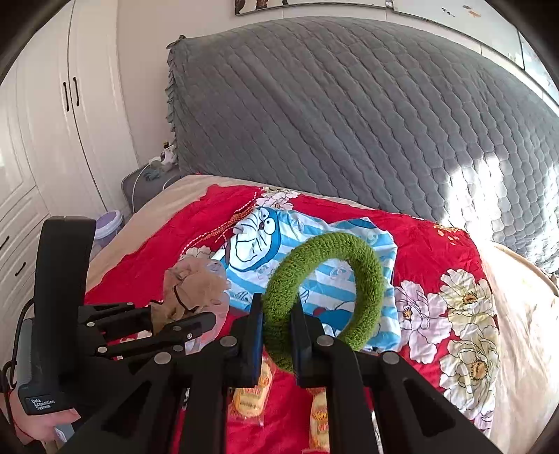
Which one is closer to the lens, the grey quilted headboard at pixel [349, 122] or the purple bin at pixel [108, 223], in this image?
Answer:
grey quilted headboard
Need to know the nearer one: point [311, 321] or point [446, 150].
Answer:
point [311, 321]
Distance of the purple bin at pixel [108, 223] relative to the grey quilted headboard at pixel [349, 122] (cm)?
Answer:
94.5
Quick one: depth of point [406, 165] (cm)?
Answer:
53.5
Guess how far point [111, 254] is from the lens. Measure in cm.
Answer:
45.8
Please tell me the depth of point [406, 179] as seen from the camera. Measure in cm.
Answer:
56.4
In this picture, how far from the camera is point [433, 161] (cm)?
Answer:
50.4
